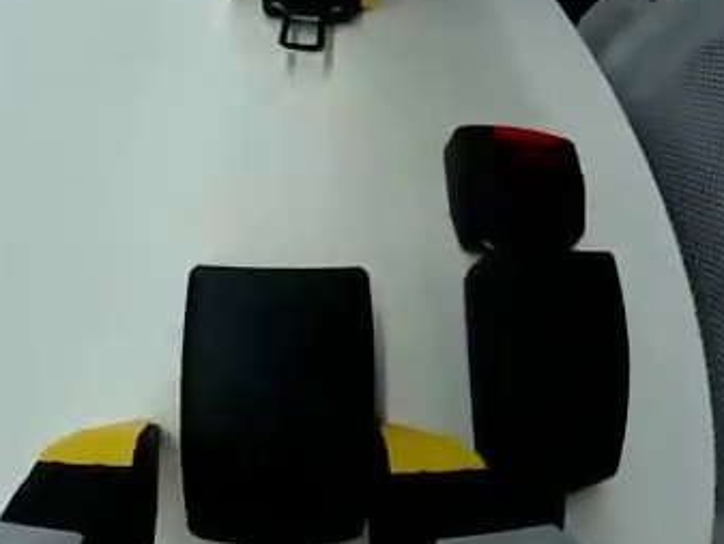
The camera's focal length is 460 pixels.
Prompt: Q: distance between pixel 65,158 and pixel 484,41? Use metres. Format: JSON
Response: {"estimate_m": 0.226}

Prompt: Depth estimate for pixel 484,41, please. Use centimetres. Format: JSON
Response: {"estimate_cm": 23.1}

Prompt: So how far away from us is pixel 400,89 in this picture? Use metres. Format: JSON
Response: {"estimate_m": 0.203}

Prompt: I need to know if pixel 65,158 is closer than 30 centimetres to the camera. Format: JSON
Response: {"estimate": true}

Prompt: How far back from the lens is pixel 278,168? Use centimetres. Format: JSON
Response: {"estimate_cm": 17.4}

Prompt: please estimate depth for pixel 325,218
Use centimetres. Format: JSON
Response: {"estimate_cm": 16.8}

